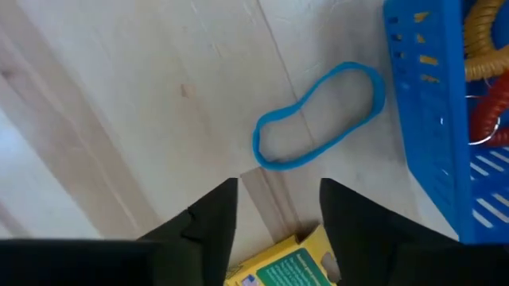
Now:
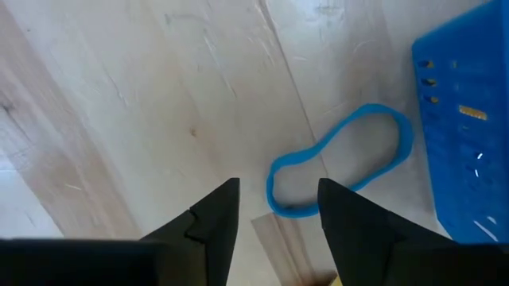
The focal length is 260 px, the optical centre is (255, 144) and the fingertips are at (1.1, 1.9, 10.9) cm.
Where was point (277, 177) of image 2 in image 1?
[262, 133]
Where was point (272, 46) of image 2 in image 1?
[252, 6]
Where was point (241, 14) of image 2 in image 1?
out of view
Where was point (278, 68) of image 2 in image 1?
[260, 28]
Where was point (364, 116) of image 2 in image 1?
[341, 73]
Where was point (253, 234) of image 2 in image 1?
[243, 188]
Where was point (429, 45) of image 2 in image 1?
[398, 3]
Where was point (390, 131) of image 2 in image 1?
[365, 87]
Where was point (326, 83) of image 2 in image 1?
[306, 42]
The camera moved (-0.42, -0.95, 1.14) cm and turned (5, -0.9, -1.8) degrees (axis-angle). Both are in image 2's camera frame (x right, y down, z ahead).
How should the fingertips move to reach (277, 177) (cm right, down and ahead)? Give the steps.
Match in image 1: (262, 133)
Lens distortion: small
With the camera's turn undone = (262, 133) rotated by (-5, 0.9, 1.8) degrees = (266, 156)
Shift in y = 156 - 177 = -21 px
Pixels from centre = 156 - 144 = 12 px
Depth = (focal length * move down - pixels from centre * move ahead) / shift = (260 * (-0.95) - 12 * 1.14) / (-21) = (-247 - 13.68) / (-21) = -260.68 / (-21) = 12.4 cm
Right of the camera = (x - centre x) * depth / focal length = (277 - 255) * 12.4 / 260 = 1.0 cm
Down from the camera = (y - centre y) * depth / focal length = (177 - 144) * 12.4 / 260 = 1.6 cm
Offset = (right, down, depth) - fingertips = (1.0, 1.6, 12.4) - (1.1, 1.9, 10.9) = (-0.1, -0.3, 1.5) cm
Would the fingertips close on that exact spot? maybe
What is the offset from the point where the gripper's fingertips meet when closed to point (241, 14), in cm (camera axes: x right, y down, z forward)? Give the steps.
Match in image 1: out of view, so can't triangulate
Estimated depth: about 10.5 cm
Right of the camera = (x - centre x) * depth / focal length = (241 - 255) * 10.5 / 260 = -0.6 cm
Down from the camera = (y - centre y) * depth / focal length = (14 - 144) * 10.5 / 260 = -5.2 cm
Offset = (right, down, depth) - fingertips = (-0.6, -5.2, 10.5) - (1.1, 1.9, 10.9) = (-1.7, -7.1, -0.4) cm
Would the fingertips close on that exact spot? no
